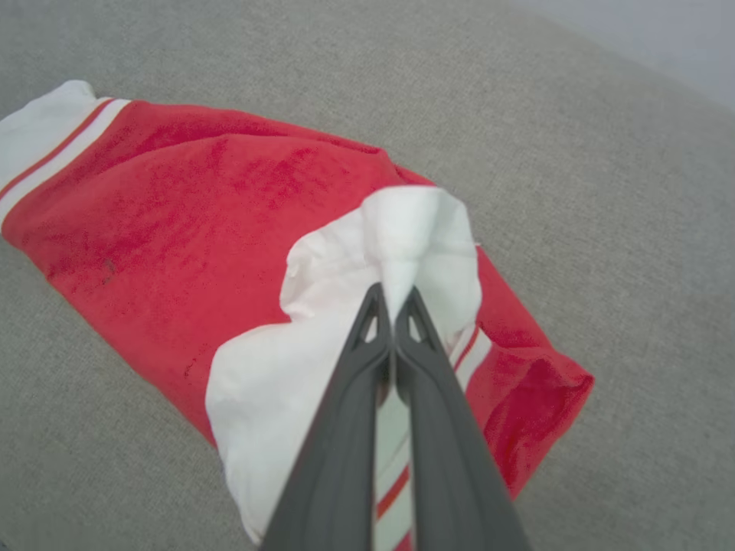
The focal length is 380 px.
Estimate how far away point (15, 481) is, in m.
0.17
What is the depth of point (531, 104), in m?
0.26
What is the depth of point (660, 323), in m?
0.21
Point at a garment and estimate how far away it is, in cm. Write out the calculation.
Pixel: (213, 223)
Edges: (139, 373), (378, 149)
Span in the image = sqrt((378 - 139)**2 + (373 - 149)**2) = 328 px
True span ~ 16.8 cm
Depth = focal length * true span / span in the image = 380 * 16.8 / 328 = 19.5 cm
